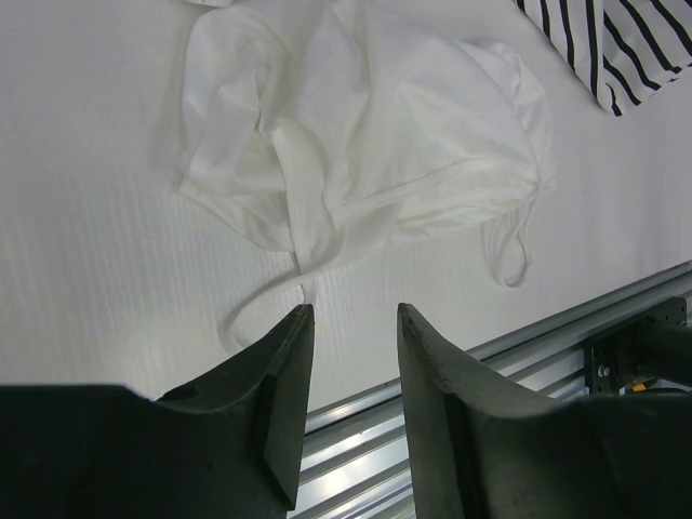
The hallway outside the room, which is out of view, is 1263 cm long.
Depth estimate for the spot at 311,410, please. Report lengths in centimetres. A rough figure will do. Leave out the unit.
29

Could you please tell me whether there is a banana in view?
No, there isn't.

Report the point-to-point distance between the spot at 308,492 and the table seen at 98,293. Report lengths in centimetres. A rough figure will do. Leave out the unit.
19

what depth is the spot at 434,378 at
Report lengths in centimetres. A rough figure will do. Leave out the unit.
8

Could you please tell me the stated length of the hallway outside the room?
1263 cm

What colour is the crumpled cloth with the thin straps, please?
The crumpled cloth is white.

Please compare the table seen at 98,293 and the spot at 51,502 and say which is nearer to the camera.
spot at 51,502

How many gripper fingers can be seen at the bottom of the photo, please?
Two gripper fingers.

